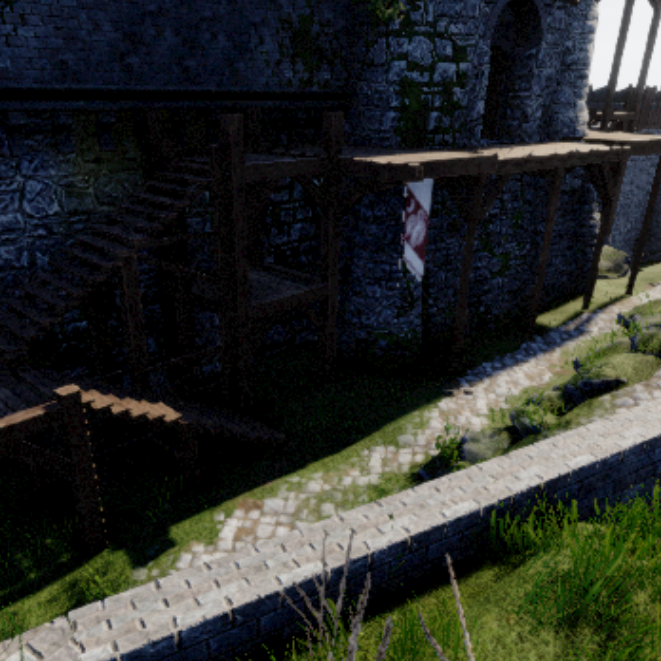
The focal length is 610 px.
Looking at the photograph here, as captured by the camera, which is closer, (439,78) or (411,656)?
(411,656)

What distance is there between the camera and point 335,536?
454 centimetres

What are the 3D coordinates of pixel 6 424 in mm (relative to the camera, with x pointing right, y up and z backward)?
(-4759, -1415, -8674)

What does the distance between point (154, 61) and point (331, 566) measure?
13.3m

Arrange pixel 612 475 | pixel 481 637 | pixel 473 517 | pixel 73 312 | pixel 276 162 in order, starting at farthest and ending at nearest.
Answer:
1. pixel 73 312
2. pixel 276 162
3. pixel 612 475
4. pixel 473 517
5. pixel 481 637

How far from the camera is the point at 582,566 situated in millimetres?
3907

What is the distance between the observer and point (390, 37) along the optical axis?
17718 mm

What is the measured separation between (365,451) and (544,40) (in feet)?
50.9

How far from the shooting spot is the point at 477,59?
63.7 ft

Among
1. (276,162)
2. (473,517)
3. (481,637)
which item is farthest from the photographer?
(276,162)

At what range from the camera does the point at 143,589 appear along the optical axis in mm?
3950

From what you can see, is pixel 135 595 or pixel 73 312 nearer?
pixel 135 595

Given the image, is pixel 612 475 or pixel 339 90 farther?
pixel 339 90

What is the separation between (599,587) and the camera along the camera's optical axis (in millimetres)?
3777

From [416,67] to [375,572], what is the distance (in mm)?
16188

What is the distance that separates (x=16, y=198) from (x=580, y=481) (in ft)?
41.2

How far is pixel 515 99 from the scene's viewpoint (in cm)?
2225

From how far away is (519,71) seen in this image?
21952mm

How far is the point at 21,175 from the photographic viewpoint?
43.4ft

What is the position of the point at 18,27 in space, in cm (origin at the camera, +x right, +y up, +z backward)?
(-600, 570, -1216)

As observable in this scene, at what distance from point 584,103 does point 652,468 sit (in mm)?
20592

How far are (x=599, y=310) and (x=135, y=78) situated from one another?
17.6m

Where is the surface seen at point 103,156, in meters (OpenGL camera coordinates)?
(-5.29, 3.93, -14.47)
